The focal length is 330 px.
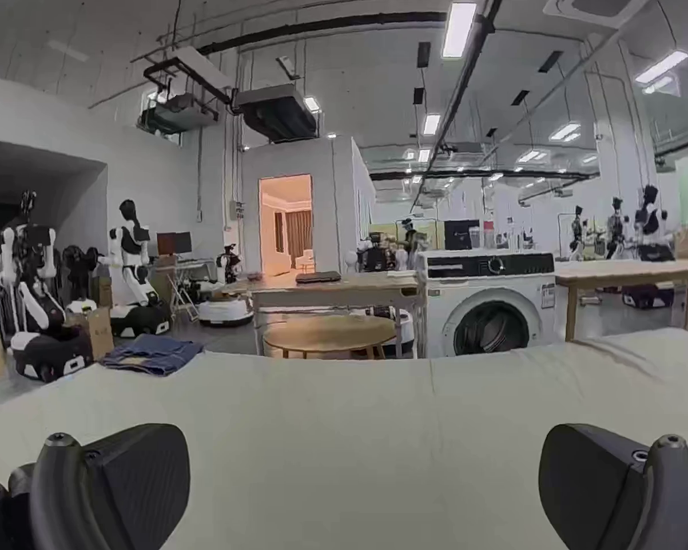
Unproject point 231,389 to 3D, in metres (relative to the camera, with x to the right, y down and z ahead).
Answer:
(-0.266, 0.270, 0.713)

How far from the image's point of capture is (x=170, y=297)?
417.6cm

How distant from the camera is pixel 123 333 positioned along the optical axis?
3016mm

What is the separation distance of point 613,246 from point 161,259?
7197 mm

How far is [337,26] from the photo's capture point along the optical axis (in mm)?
3231

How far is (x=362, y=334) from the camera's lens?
1715mm

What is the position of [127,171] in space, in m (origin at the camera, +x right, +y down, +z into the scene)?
(-3.423, -1.598, 4.261)

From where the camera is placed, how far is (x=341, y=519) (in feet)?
1.05

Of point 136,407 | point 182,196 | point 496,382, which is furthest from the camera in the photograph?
point 182,196

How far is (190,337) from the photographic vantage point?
3277 mm

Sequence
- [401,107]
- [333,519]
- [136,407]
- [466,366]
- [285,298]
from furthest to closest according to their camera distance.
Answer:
[401,107] > [285,298] > [466,366] > [136,407] > [333,519]

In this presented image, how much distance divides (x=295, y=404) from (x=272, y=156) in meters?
6.38

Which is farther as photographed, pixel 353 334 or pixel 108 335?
pixel 108 335

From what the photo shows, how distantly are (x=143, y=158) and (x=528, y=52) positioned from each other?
26.727 feet

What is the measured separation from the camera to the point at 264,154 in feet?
20.62

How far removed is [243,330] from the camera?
11.833 ft

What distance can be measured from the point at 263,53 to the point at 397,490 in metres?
7.46

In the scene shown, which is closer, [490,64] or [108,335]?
[108,335]

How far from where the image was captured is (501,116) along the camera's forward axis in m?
7.95

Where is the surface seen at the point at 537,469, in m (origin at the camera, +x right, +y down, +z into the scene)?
(0.271, 0.280, 0.356)

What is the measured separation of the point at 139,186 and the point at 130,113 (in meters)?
1.59

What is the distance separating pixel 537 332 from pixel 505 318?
166 millimetres

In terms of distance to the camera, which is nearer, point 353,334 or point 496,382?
point 496,382
